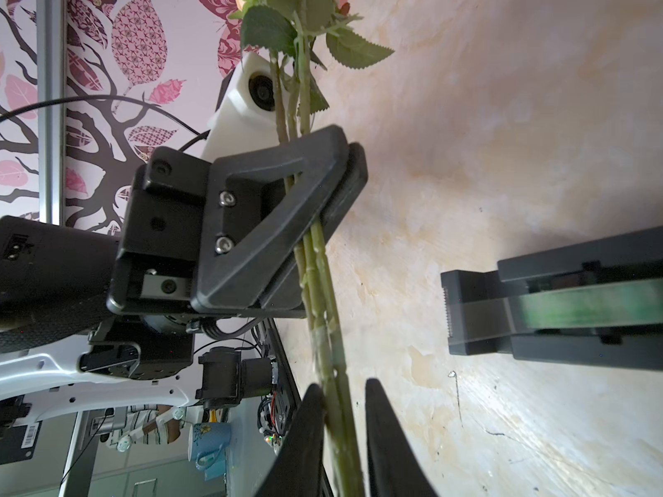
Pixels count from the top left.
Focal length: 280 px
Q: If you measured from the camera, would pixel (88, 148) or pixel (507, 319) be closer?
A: pixel (507, 319)
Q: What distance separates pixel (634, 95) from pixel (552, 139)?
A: 3.8 cm
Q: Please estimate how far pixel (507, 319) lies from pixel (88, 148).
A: 75.4 cm
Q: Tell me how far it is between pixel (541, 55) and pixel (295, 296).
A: 21.6 cm
